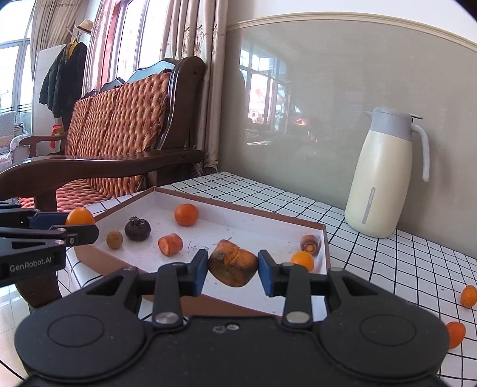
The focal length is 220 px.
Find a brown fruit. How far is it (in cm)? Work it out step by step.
Position in the image: (231, 263)
Edges: (211, 254), (252, 276)
Apparent span = √((252 - 211)² + (276 - 254)²) = 47 px
Physical span ≈ 2.8 cm
Distance = focal length · physical span / apparent span = 220 · 2.8 / 47 = 13.1 cm
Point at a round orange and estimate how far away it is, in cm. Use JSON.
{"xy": [303, 258], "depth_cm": 28.7}
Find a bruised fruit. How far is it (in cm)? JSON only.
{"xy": [138, 229], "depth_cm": 32.9}
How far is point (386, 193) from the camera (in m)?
0.374
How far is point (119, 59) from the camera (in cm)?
152.9
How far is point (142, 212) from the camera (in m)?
0.406
